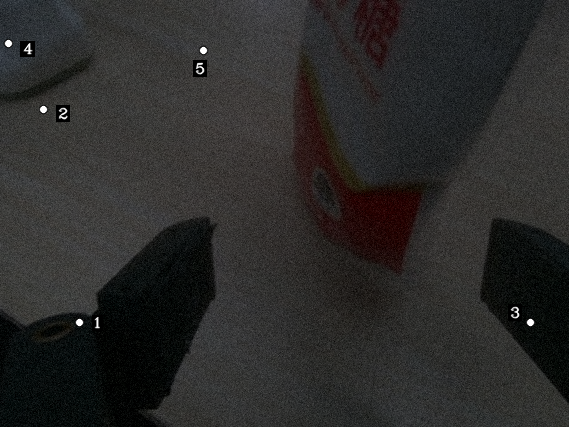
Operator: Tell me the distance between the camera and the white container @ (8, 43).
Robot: 8.8 in.
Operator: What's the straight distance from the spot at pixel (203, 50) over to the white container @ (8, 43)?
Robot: 4.7 in.
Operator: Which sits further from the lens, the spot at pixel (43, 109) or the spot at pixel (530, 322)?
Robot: The spot at pixel (43, 109).
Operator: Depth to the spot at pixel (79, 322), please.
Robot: 2.6 in.
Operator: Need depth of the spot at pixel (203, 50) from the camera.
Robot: 11.5 in.
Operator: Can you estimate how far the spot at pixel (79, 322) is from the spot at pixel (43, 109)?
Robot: 8.5 in.
